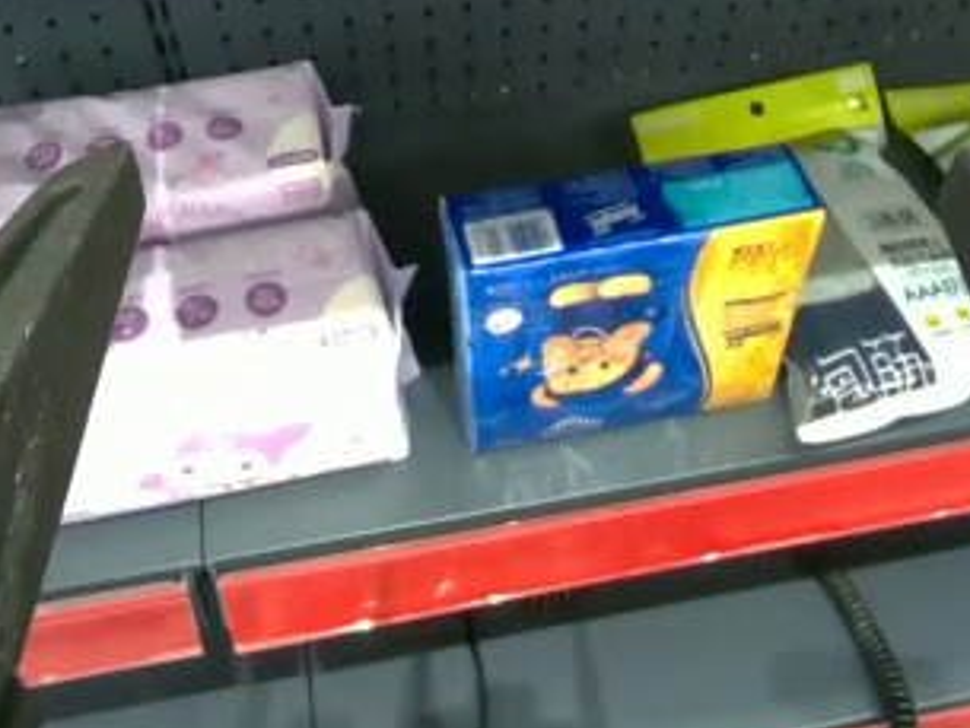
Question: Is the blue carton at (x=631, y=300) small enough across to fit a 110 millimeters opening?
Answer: No

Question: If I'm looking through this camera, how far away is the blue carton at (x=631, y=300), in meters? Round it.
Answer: Approx. 0.46 meters

